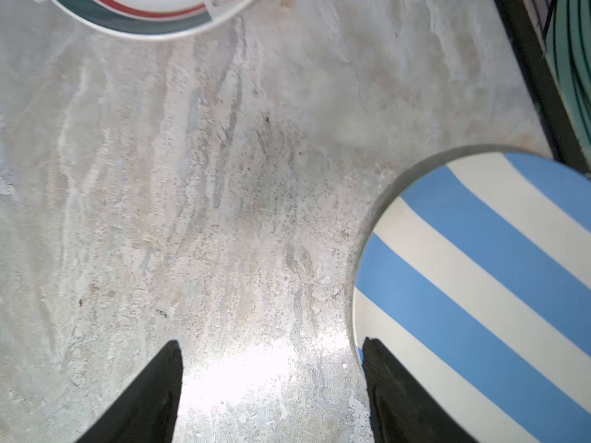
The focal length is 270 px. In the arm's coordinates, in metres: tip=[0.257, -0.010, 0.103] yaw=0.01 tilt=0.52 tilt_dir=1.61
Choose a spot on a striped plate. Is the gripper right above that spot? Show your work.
Striped plate: pixel (497, 293)
Where the gripper would land: (270, 284)
Offset right in the picture ≈ 0.159 m
Offset up in the picture ≈ -0.007 m
Picture right, in the arm's axes = (cos(yaw), sin(yaw)) = (cos(0.01), sin(0.01)) = (1.000, 0.010)
Picture up, in the arm's axes = (-sin(yaw), cos(yaw)) = (-0.010, 1.000)
Move = offset right * picture right + offset up * picture up = 0.159 * (1.000, 0.010) + (-0.007) * (-0.010, 1.000) = (0.159, -0.005) m
Target = tip + move = (0.257, -0.010) + (0.159, -0.005) = (0.416, -0.015) m
Distance to move = sqrt(0.159^2 + (-0.005)^2) = 0.159 m
Lined up (within 0.02 m)? 0.159 >= 0.02, so no
